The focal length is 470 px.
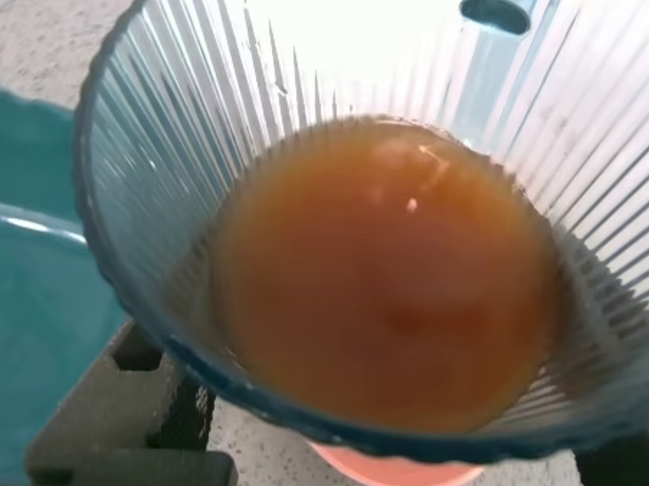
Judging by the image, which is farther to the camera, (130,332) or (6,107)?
(6,107)

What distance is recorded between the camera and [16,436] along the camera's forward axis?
9.52 inches

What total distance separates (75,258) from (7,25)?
0.614ft

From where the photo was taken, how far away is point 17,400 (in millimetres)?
248

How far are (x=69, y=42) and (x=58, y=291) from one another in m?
0.19

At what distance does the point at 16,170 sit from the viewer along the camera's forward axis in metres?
0.26

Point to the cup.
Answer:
(439, 225)

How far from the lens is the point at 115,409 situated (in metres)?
0.07

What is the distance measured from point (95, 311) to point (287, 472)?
147 millimetres

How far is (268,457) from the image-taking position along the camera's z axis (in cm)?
27.5

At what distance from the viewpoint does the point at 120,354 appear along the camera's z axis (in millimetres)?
84

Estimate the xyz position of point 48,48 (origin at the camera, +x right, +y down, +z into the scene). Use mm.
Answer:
(-197, -139, 342)

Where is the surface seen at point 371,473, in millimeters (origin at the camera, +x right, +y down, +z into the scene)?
(24, 115, 228)

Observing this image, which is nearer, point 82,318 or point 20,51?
point 82,318

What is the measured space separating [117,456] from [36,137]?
0.23 meters

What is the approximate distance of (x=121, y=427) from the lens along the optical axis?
72 millimetres

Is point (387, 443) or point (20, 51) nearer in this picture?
point (387, 443)

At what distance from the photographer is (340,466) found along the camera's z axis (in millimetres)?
227
